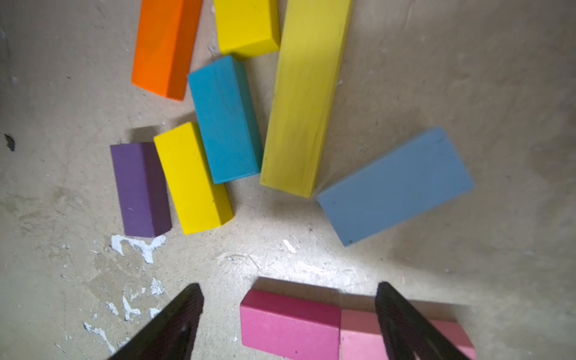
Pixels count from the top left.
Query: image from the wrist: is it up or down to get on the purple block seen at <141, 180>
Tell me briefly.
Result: I'd say up.
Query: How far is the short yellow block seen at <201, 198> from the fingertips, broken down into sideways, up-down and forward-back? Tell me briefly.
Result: Should be 5.2 centimetres left, 2.4 centimetres up and 4.1 centimetres forward.
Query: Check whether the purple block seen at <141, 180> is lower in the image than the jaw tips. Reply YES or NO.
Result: NO.
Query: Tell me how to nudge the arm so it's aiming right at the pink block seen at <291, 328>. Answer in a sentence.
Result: Move 0.2 centimetres right and 3.6 centimetres down to align with the pink block seen at <291, 328>.
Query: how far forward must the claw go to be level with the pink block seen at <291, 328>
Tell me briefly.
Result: Around 0.6 centimetres forward.
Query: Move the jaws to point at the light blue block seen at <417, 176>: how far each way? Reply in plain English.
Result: Needs 5.6 centimetres right and 4.9 centimetres up to point at the light blue block seen at <417, 176>.
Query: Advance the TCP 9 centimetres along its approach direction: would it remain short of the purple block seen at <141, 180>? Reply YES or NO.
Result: NO.
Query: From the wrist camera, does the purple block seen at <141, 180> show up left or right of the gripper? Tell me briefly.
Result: Left, judging by the image.
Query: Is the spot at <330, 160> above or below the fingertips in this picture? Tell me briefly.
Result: The spot at <330, 160> appears above the fingertips in the picture.
